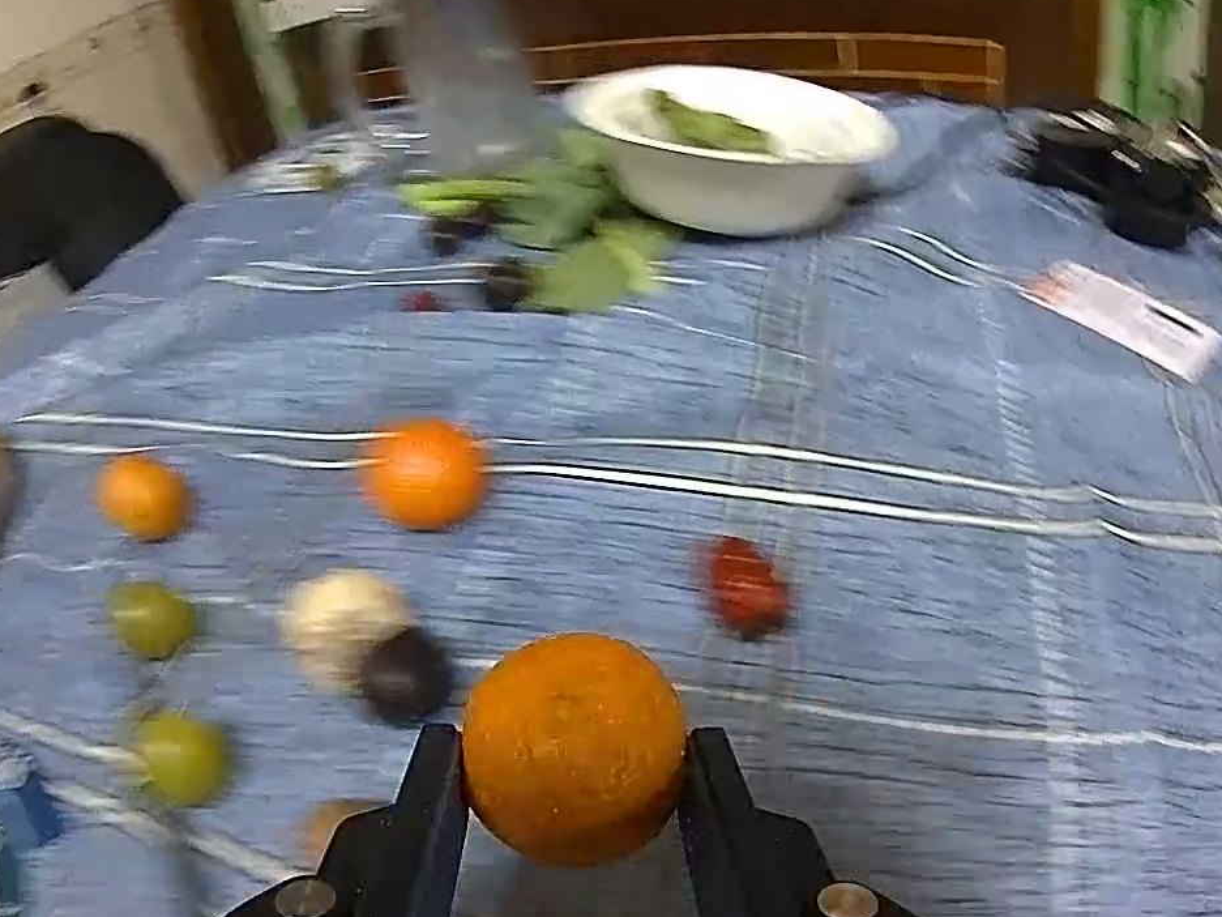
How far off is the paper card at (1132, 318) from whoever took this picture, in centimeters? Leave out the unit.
26.8
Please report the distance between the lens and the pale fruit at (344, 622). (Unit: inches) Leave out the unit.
7.7
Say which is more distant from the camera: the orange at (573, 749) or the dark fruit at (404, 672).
dark fruit
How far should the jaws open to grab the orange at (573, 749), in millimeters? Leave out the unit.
31
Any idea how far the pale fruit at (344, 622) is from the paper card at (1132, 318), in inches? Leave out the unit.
12.8
